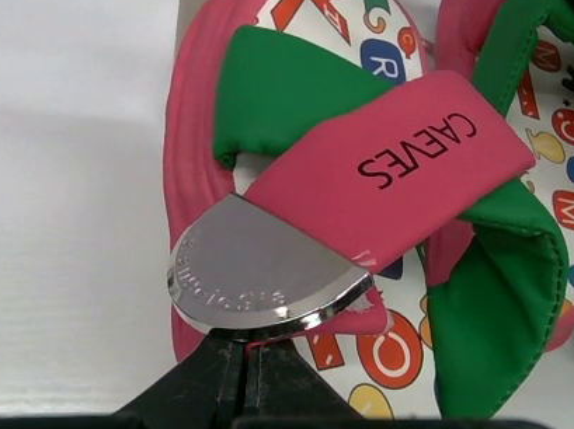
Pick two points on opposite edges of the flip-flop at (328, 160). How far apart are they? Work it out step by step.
Actual size ≈ 15.1 cm
Endpoints: (187, 35), (542, 351)
Size in the image = √((542 − 187)² + (351 − 35)²) = 475 px
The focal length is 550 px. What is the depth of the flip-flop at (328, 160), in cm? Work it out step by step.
Depth = focal length × actual size / size in the image = 550 × 15.1 / 475 = 17.5 cm
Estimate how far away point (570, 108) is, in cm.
30.9
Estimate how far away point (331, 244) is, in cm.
12.8
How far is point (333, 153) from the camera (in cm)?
14.4
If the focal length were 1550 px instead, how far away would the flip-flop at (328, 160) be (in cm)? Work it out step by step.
Depth = focal length × actual size / size in the image = 1550 × 15.1 / 475 = 49.3 cm
